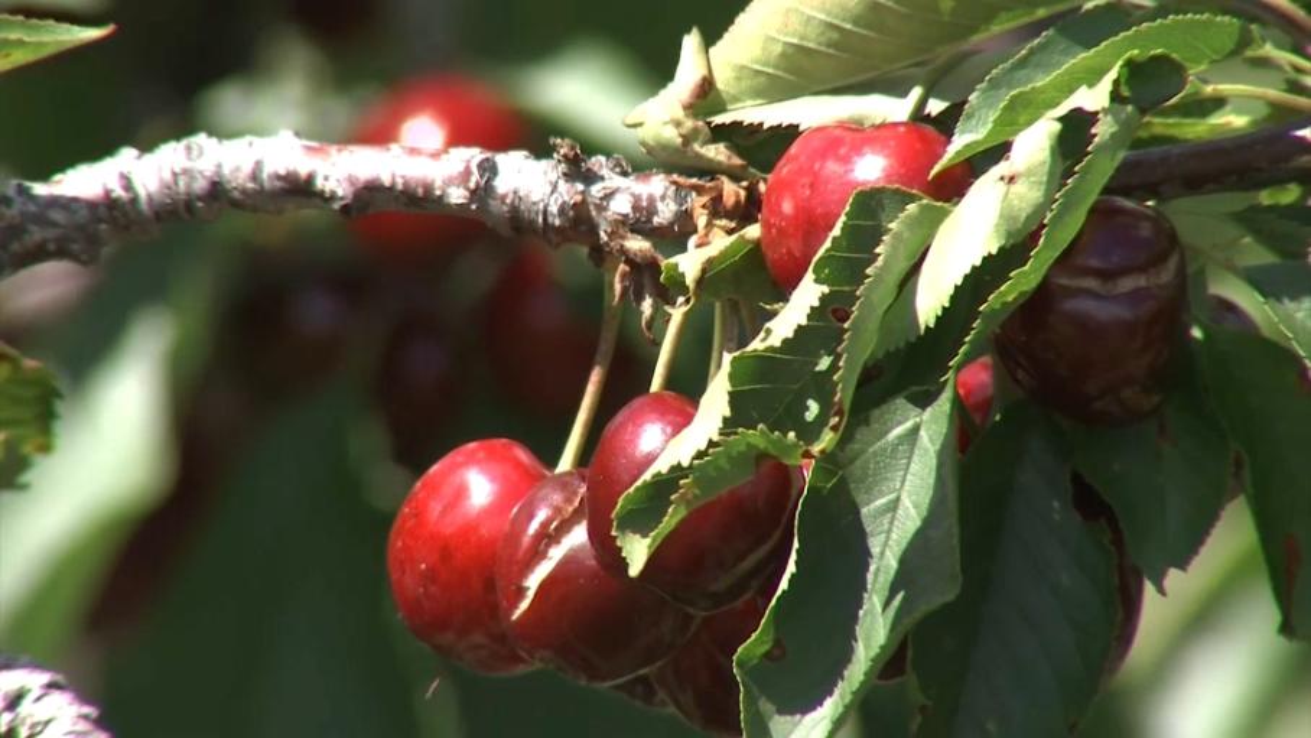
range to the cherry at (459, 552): 0.35m.
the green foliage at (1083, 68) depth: 0.31m.
